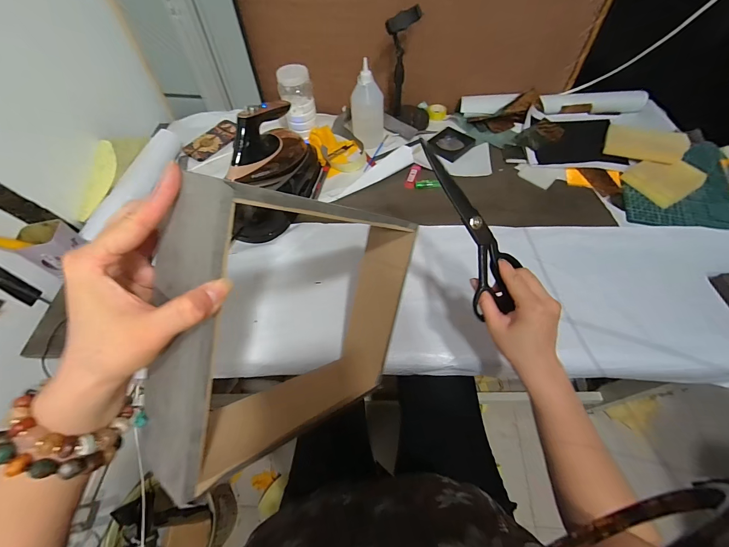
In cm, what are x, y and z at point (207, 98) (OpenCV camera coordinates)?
(-43.2, -48.3, 88.7)

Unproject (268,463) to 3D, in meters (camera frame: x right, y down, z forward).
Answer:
(-0.334, 0.663, 1.125)

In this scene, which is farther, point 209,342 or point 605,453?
point 605,453

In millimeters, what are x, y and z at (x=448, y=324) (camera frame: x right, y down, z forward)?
(146, 89, 559)

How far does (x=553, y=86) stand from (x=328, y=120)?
1.933 feet

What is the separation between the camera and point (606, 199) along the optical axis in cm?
70.7

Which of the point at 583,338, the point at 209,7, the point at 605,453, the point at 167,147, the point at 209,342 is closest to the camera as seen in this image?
the point at 209,342

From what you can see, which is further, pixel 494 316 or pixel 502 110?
pixel 502 110

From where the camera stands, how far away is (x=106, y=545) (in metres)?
0.766

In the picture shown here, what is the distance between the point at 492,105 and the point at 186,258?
2.882ft

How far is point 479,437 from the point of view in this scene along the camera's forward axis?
59.2 cm

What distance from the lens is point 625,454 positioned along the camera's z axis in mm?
1102

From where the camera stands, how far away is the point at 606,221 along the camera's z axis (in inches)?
26.16

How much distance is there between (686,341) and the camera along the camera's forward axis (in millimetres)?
667

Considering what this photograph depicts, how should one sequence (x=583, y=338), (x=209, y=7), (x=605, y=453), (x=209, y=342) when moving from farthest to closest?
(x=583, y=338), (x=209, y=7), (x=605, y=453), (x=209, y=342)

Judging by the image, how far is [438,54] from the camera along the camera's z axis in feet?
2.751

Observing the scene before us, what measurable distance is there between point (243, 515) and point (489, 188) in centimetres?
121.7

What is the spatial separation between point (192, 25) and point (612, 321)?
124.7cm

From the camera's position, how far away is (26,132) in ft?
1.959

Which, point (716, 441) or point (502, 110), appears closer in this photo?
point (502, 110)

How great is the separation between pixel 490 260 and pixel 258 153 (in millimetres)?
487

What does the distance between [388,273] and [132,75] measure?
0.890m

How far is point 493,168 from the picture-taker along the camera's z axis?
2.531 ft
